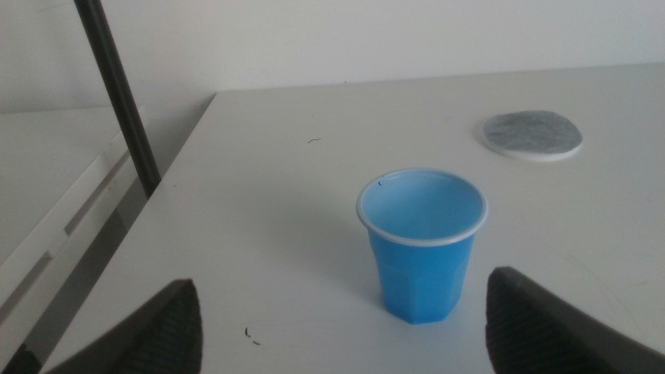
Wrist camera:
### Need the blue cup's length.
0.092m.

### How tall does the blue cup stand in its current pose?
0.075m.

